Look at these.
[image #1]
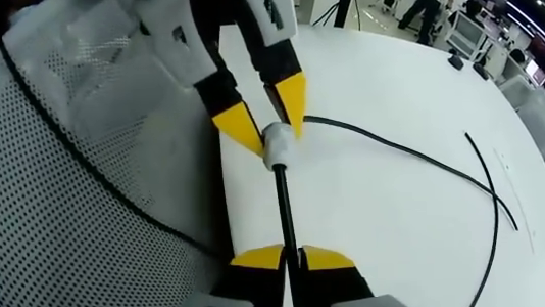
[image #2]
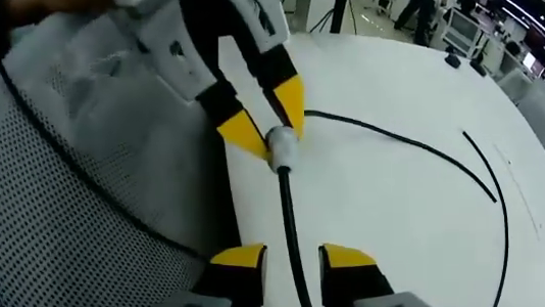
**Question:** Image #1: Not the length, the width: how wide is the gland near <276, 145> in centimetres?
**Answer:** 1.8

